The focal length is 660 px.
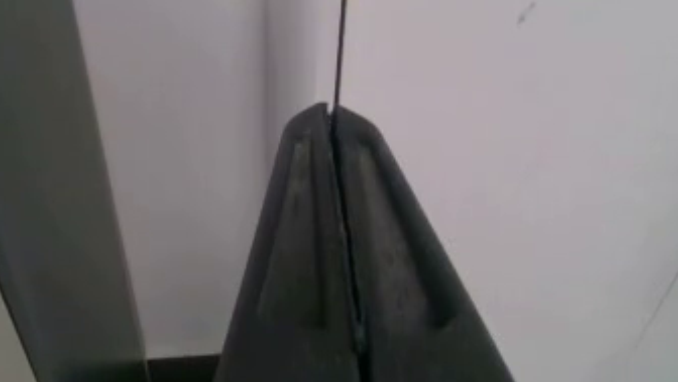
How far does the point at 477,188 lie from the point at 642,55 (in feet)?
0.411

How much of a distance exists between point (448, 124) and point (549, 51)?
0.228ft

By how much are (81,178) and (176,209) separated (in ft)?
0.632

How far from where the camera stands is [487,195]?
447 millimetres

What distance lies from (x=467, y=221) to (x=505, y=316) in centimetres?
12.1

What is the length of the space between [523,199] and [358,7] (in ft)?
0.620

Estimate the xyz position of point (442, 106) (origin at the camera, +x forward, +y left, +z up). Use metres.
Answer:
(0.392, -0.060, 0.051)

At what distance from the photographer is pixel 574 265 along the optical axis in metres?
0.505

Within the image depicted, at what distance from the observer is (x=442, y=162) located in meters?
0.422

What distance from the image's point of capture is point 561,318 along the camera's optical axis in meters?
0.551

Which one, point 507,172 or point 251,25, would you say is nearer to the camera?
point 507,172

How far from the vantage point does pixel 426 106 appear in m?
0.391

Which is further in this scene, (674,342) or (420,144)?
(674,342)

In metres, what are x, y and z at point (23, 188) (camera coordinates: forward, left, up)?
(0.414, 0.208, 0.002)

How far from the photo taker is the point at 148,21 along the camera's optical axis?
1.995 ft

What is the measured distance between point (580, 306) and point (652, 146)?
16.2cm

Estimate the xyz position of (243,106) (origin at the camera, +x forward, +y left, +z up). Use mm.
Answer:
(678, 102, 90)

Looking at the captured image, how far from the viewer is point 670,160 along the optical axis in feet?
1.439

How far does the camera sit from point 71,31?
1.764ft

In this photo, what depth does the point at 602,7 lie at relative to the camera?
360 mm

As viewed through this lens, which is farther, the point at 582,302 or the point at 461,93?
the point at 582,302
